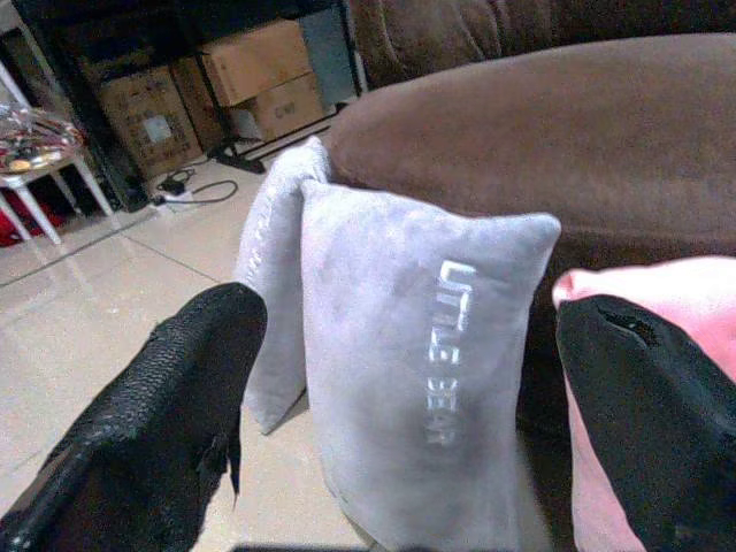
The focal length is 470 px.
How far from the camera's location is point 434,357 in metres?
0.353

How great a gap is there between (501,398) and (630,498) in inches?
12.02

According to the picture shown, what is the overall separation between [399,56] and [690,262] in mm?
593

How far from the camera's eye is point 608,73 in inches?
18.29

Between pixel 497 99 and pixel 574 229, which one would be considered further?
pixel 497 99

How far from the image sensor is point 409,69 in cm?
76.2

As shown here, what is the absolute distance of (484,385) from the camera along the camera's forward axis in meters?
0.362

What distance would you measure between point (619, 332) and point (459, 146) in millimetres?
400

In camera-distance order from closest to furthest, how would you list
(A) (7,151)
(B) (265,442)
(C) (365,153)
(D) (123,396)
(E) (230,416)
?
(D) (123,396) < (E) (230,416) < (C) (365,153) < (B) (265,442) < (A) (7,151)

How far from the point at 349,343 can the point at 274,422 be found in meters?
0.379

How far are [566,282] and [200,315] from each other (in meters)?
0.295

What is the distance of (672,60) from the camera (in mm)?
467

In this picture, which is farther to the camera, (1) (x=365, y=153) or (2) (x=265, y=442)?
(2) (x=265, y=442)

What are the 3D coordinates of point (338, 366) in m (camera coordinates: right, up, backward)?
(-0.030, -0.080, -0.420)

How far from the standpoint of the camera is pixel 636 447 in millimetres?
77

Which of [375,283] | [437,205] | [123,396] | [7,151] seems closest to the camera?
[123,396]

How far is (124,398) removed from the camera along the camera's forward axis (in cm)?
6.2

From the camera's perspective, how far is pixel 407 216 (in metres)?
0.370

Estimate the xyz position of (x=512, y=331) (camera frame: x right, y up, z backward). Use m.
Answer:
(0.104, -0.041, -0.349)

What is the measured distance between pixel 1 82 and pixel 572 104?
79.61 inches

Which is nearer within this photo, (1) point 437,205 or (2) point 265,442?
(1) point 437,205

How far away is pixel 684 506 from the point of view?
0.212ft

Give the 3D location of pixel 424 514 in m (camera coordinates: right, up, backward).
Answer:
(0.046, -0.211, -0.415)
